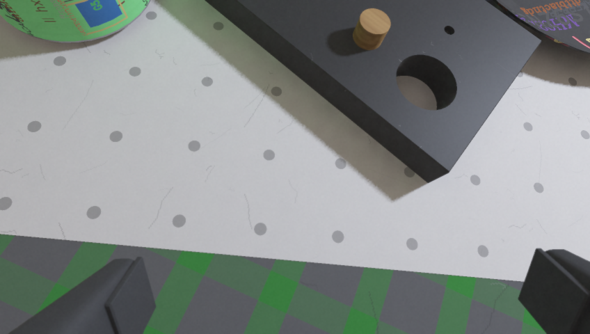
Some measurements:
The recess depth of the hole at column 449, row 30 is 0.3 centimeters.
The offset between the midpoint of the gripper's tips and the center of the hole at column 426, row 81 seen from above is 10.2 centimeters.
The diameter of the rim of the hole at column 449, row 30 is 0.6 centimeters.
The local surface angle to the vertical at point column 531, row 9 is 88°.
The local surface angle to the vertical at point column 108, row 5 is 0°.
